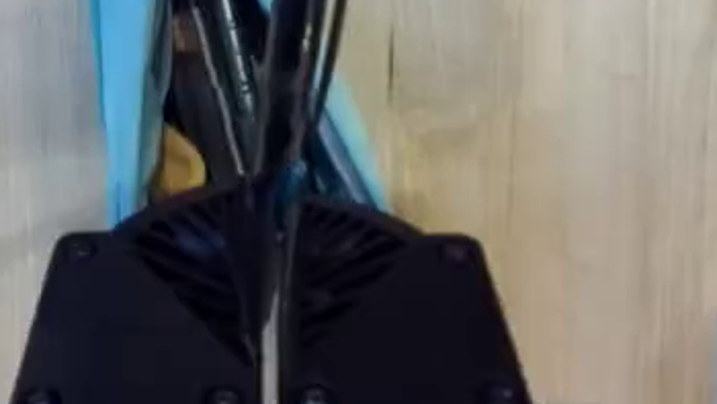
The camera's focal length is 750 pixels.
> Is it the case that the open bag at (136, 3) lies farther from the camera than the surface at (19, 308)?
nope
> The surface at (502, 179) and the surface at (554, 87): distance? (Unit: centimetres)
5.5 cm or so.
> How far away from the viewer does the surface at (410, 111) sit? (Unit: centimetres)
Its depth is about 38.6 cm.
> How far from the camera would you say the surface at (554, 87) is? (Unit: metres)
Looks like 0.403 m.
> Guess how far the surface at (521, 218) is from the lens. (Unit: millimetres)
Maybe 404 mm.
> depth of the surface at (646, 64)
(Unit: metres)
0.413 m from the camera.
